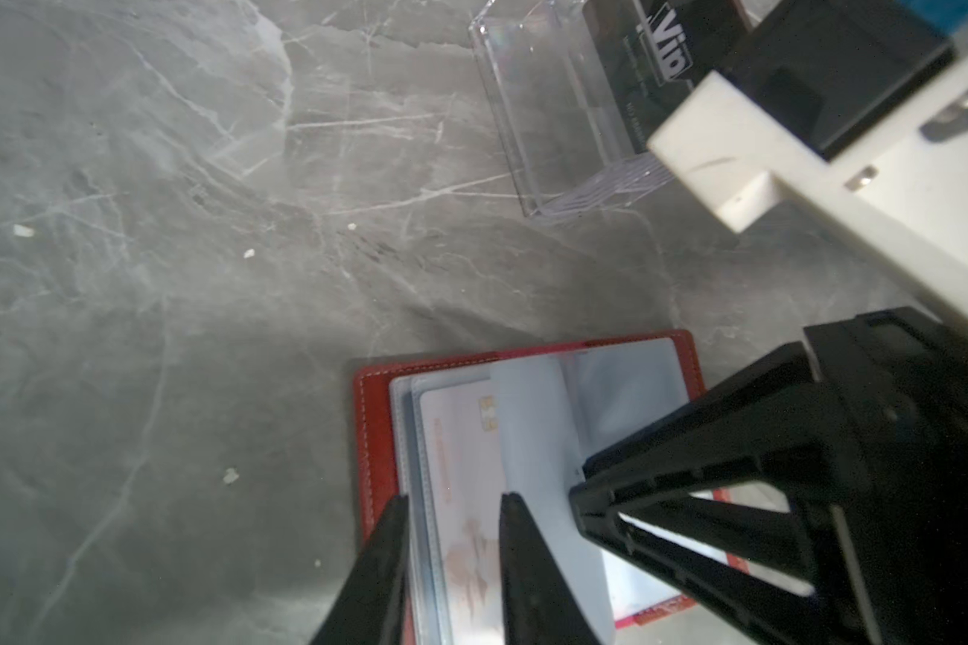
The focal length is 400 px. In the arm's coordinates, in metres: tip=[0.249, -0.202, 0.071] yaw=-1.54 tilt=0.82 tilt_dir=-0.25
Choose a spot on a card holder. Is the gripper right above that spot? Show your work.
Card holder: pixel (372, 454)
Where the gripper would land: (410, 485)
Error right in the picture ≈ -0.014 m
Error up in the picture ≈ 0.010 m
Picture right, in the arm's axes = (cos(yaw), sin(yaw)) = (cos(-1.54), sin(-1.54)) = (0.031, -1.000)
Picture up, in the arm's axes = (-sin(yaw), cos(yaw)) = (1.000, 0.031)
Move = error right × picture right + error up × picture up = -0.014 × (0.031, -1.000) + 0.010 × (1.000, 0.031) = (0.010, 0.014) m
Goal = tip + move = (0.249, -0.202) + (0.010, 0.014) = (0.259, -0.188) m
Distance to move = √(0.010² + 0.014²) = 0.017 m
Lined up (within 0.02 m)? 0.017 < 0.02, so yes
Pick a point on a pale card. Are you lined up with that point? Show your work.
Pale card: pixel (460, 473)
Where the gripper would land: (410, 485)
Error right in the picture ≈ 0.019 m
Error up in the picture ≈ 0.003 m
Picture right, in the arm's axes = (cos(yaw), sin(yaw)) = (cos(-1.54), sin(-1.54)) = (0.031, -1.000)
Picture up, in the arm's axes = (-sin(yaw), cos(yaw)) = (1.000, 0.031)
Move = error right × picture right + error up × picture up = 0.019 × (0.031, -1.000) + 0.003 × (1.000, 0.031) = (0.004, -0.019) m
Goal = tip + move = (0.249, -0.202) + (0.004, -0.019) = (0.253, -0.221) m
Distance to move = √(0.004² + (-0.019)²) = 0.019 m
Lined up (within 0.02 m)? 0.019 < 0.02, so yes
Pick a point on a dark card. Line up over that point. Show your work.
Dark card: pixel (664, 28)
Where the gripper would land: (410, 485)
Error right in the picture ≈ 0.099 m
Error up in the picture ≈ 0.175 m
Picture right, in the arm's axes = (cos(yaw), sin(yaw)) = (cos(-1.54), sin(-1.54)) = (0.031, -1.000)
Picture up, in the arm's axes = (-sin(yaw), cos(yaw)) = (1.000, 0.031)
Move = error right × picture right + error up × picture up = 0.099 × (0.031, -1.000) + 0.175 × (1.000, 0.031) = (0.178, -0.094) m
Goal = tip + move = (0.249, -0.202) + (0.178, -0.094) = (0.427, -0.296) m
Distance to move = √(0.178² + (-0.094)²) = 0.201 m
Already lined up (within 0.02 m)? 0.201 ≥ 0.02, so no
